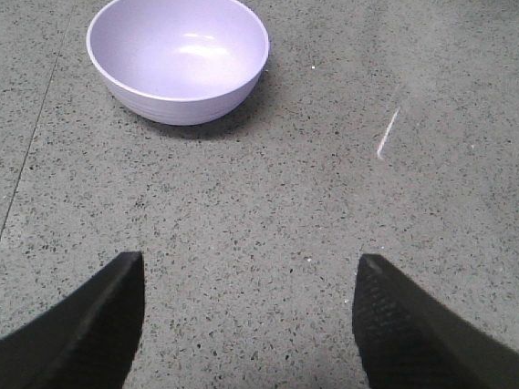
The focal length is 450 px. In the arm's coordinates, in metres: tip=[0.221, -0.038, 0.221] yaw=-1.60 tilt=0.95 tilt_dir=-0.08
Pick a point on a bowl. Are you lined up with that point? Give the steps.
Bowl: at (177, 51)
Spot straight below the gripper: (226, 382)
Error right in the picture ≈ -0.053 m
Error up in the picture ≈ 0.262 m
Picture right, in the arm's axes = (cos(yaw), sin(yaw)) = (cos(-1.60), sin(-1.60)) = (-0.029, -1.000)
Picture up, in the arm's axes = (-sin(yaw), cos(yaw)) = (1.000, -0.029)
Move = error right × picture right + error up × picture up = -0.053 × (-0.029, -1.000) + 0.262 × (1.000, -0.029) = (0.264, 0.045) m
Target = tip + move = (0.221, -0.038) + (0.264, 0.045) = (0.485, 0.007) m
Length of the move = √(0.264² + 0.045²) = 0.268 m
Lined up (within 0.02 m)? 0.268 ≥ 0.02, so no
